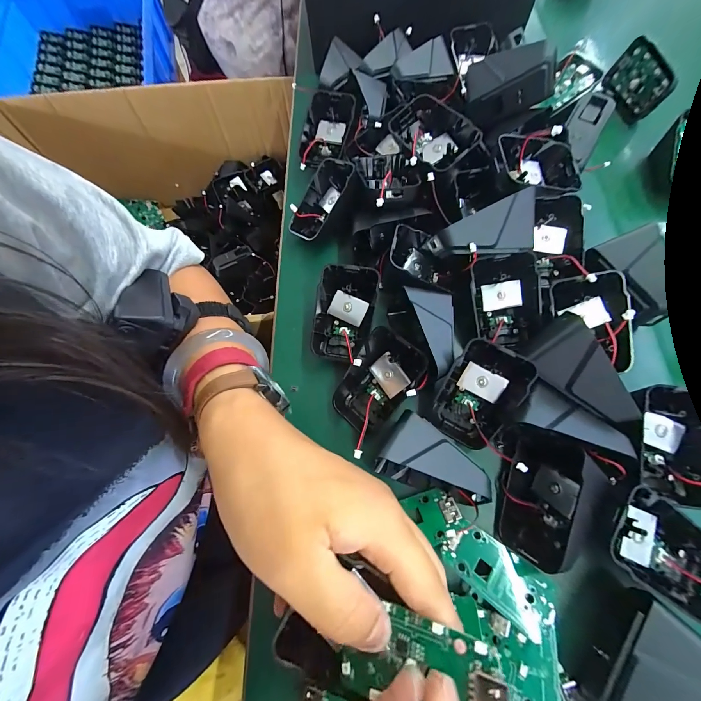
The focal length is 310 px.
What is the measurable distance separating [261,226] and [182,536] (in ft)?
1.60

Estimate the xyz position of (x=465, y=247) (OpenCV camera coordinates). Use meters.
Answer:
(0.077, -0.069, 0.206)

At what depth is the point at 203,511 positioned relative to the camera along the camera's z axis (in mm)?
232

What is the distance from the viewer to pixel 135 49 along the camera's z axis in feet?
2.96

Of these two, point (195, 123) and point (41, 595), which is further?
point (195, 123)

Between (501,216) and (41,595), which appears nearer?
(41,595)

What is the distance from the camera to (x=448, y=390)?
219 millimetres

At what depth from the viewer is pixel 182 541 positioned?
0.659 feet

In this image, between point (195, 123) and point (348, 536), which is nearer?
point (348, 536)

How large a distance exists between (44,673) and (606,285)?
1.209ft

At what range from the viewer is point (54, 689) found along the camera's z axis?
0.474 ft

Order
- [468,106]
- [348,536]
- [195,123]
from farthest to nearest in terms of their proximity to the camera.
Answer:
1. [195,123]
2. [468,106]
3. [348,536]

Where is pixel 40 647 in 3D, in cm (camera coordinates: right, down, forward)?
(-13.6, 13.1, 13.5)

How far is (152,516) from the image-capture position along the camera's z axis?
17.4 centimetres

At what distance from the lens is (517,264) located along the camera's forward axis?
0.724 feet

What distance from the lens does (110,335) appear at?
132 millimetres

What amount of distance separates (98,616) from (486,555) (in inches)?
8.49

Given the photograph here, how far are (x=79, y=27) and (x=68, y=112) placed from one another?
0.76 meters

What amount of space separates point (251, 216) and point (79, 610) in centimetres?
53.2

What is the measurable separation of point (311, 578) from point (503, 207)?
0.736ft

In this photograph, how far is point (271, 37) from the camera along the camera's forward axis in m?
0.63

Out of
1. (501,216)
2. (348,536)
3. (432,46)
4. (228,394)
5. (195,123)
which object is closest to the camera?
(348,536)

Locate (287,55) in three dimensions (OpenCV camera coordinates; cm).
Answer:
(-13.6, -63.6, 66.3)
